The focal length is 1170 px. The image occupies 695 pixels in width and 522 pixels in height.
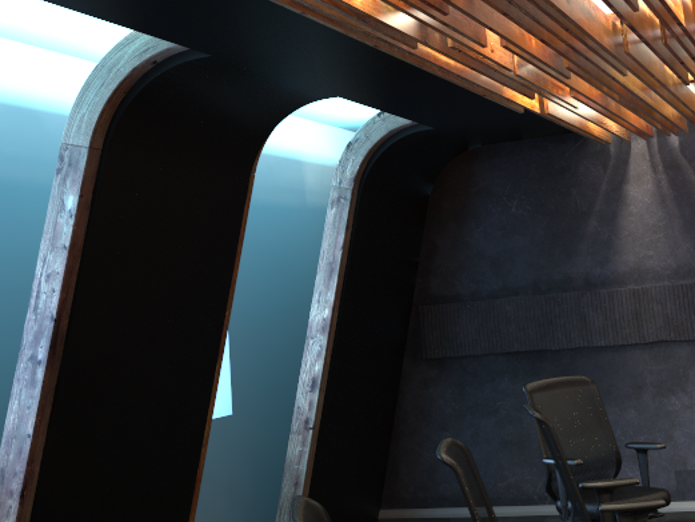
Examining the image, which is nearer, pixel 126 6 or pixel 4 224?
pixel 126 6

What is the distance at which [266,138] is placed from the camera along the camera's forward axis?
7.41 meters

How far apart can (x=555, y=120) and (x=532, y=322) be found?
2402 millimetres

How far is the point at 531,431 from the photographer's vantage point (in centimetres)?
1011

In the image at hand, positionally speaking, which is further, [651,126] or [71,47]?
[651,126]

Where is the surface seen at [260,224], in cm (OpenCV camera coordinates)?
(-74, -31, 1012)

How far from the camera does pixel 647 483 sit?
7.34 meters

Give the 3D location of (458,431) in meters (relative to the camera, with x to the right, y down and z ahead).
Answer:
(0.95, 1.42, 10.37)

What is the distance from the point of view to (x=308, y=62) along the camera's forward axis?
613 cm

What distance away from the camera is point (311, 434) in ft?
29.9

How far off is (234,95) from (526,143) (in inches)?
162

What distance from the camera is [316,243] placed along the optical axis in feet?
36.5

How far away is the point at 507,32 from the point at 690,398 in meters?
5.12

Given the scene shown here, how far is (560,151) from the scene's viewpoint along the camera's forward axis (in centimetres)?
999

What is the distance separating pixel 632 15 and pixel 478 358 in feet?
17.5

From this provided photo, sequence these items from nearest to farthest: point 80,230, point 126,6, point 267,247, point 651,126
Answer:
1. point 126,6
2. point 80,230
3. point 651,126
4. point 267,247

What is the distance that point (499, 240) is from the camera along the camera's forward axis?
33.5ft

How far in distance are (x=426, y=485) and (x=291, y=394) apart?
138 centimetres

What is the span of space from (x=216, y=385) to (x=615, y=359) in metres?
3.72

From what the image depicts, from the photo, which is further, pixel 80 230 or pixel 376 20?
pixel 80 230

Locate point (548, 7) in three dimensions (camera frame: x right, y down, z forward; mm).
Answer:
(876, -1088, 4967)

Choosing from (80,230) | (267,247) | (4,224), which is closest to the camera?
(80,230)

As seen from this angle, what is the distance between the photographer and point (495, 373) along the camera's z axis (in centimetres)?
1023
